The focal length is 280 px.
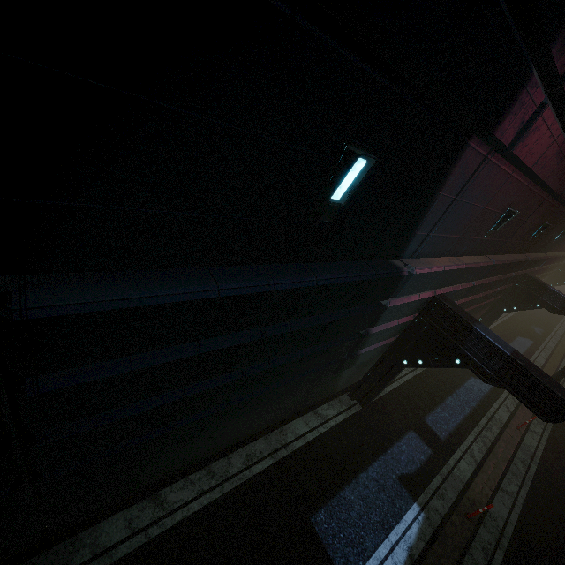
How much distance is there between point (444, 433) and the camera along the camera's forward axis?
10719 mm

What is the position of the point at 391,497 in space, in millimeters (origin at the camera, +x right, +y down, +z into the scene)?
(3103, 6117, 8039)

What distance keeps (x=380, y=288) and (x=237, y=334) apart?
291cm

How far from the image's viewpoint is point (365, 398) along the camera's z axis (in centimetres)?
1006

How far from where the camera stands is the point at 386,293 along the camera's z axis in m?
5.66

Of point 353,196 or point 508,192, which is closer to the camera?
point 353,196

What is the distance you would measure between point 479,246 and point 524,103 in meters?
4.98

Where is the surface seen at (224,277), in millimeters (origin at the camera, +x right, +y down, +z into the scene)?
(-637, -54, 3113)

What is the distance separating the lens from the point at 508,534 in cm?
849

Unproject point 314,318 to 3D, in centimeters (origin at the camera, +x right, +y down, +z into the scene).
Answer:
(55, 61, 479)

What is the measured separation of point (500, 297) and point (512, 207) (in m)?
12.0

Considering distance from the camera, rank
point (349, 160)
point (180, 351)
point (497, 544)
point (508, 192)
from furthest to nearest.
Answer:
point (497, 544) > point (508, 192) > point (180, 351) > point (349, 160)

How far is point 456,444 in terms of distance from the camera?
1053cm

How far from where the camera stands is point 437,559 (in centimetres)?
721

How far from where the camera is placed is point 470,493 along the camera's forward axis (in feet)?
29.8

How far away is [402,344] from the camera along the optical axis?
859 centimetres

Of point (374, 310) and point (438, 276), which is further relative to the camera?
point (438, 276)

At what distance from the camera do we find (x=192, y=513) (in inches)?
241

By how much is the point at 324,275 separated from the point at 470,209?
12.8 ft

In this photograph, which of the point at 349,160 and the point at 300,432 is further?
the point at 300,432

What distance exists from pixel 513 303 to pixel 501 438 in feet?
26.2

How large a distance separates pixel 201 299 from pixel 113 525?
5860mm

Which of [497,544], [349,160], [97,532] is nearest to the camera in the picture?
[349,160]
